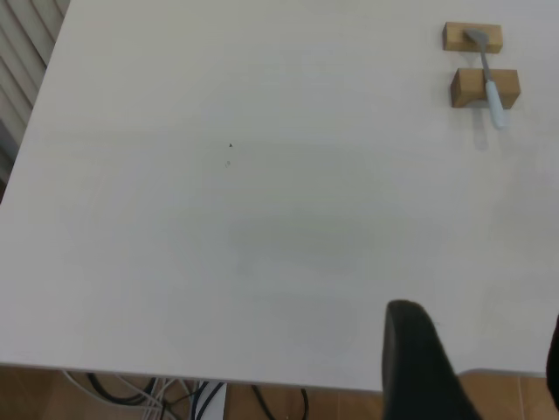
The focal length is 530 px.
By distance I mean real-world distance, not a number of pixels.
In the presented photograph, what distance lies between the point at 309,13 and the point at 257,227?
0.914 ft

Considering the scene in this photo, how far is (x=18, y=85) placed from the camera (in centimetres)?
71.8

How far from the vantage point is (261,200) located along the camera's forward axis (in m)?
0.52

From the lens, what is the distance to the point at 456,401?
84 mm

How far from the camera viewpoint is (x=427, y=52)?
1.959ft

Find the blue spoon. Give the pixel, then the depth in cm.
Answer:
(490,83), 53.2 cm

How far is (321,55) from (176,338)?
341 mm

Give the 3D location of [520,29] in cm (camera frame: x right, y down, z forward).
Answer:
(26.6, -21.2, 61.3)

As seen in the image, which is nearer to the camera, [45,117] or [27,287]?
[27,287]

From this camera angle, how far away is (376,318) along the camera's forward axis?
465mm

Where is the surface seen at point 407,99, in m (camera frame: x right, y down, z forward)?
(0.129, -0.124, 0.569)

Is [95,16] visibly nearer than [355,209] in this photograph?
No

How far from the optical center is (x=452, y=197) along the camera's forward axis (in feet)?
1.70

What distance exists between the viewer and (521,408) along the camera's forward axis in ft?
3.85

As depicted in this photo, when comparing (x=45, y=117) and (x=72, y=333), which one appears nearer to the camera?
(x=72, y=333)

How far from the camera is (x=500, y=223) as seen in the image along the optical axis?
0.51 meters

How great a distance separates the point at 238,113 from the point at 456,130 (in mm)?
225

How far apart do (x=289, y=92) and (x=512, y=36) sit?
26.2 centimetres
